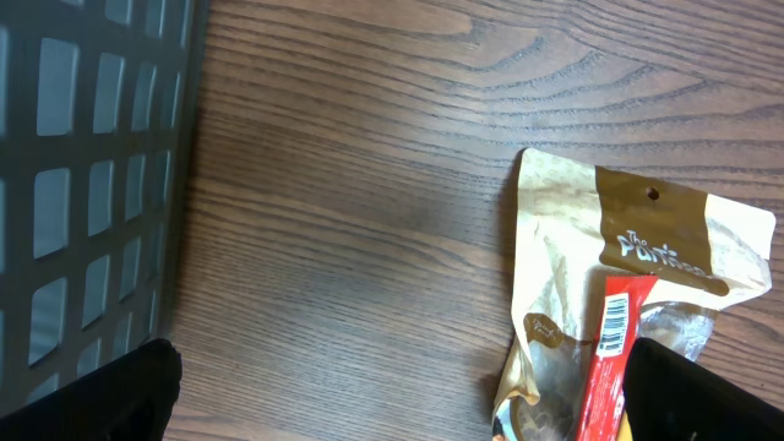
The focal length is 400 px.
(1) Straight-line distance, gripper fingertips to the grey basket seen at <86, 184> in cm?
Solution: 13.2 centimetres.
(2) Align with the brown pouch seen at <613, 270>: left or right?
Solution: Right.
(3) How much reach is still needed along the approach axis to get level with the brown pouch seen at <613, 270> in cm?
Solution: 10.0 centimetres.
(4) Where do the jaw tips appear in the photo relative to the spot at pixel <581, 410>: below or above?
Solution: Above.
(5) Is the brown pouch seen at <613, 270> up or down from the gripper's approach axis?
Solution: Down.
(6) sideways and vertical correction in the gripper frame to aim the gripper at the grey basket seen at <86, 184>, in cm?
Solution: 11.3 centimetres left and 2.1 centimetres up.
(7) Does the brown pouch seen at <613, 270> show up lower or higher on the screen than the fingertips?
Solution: Higher.
